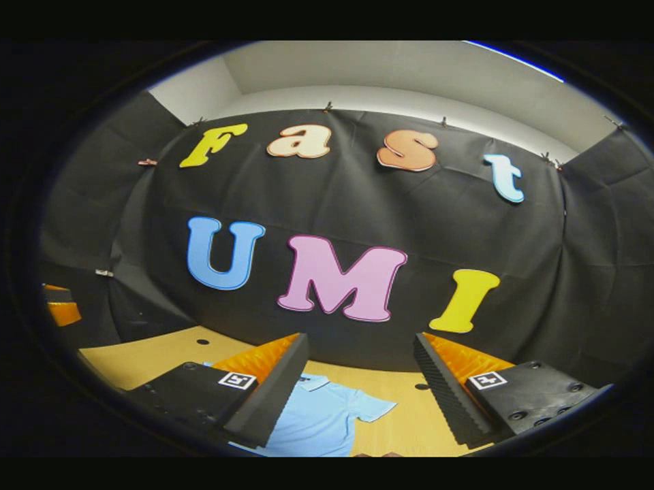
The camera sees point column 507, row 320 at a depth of 520 mm.
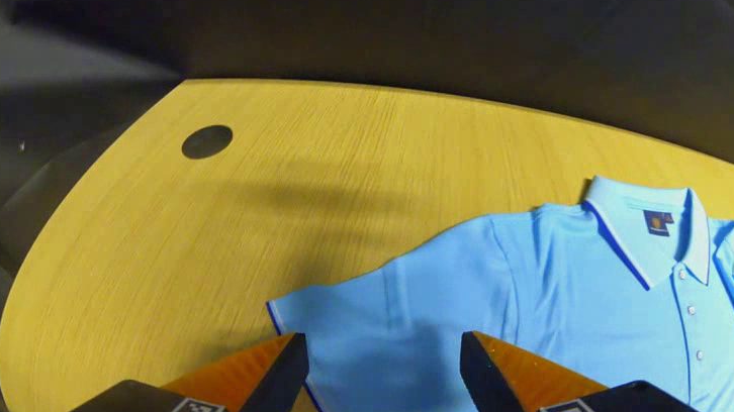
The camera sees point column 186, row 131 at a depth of 295 mm.
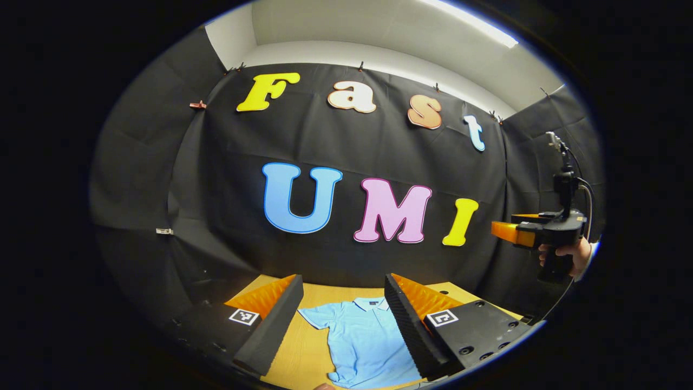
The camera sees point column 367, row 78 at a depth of 706 mm.
